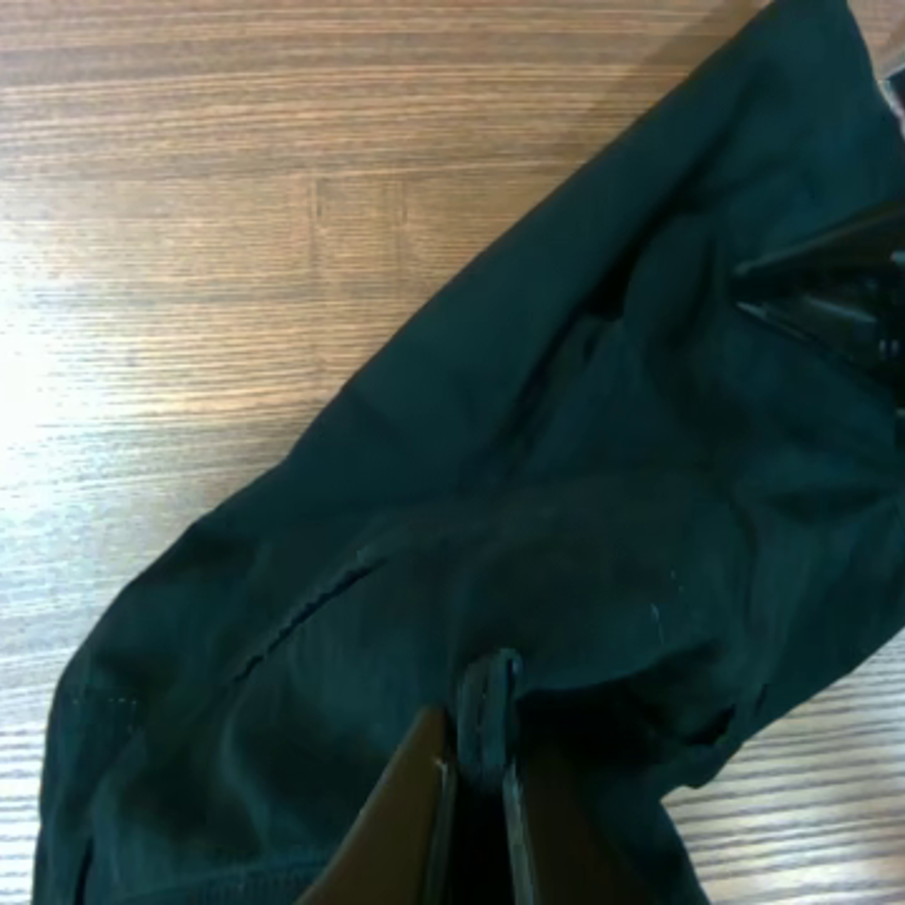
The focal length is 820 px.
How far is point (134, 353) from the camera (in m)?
0.33
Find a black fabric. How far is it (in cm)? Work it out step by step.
Location: (602, 488)
Edges: (362, 369), (728, 756)
Size in pixels = sqrt((728 - 362)^2 + (756 - 369)^2) = 533 px
Physical size: about 23.4 cm
Distance from the camera = focal length * physical size / size in pixels = 820 * 23.4 / 533 = 36.0 cm
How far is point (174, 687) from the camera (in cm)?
31.3
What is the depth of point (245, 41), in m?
0.34
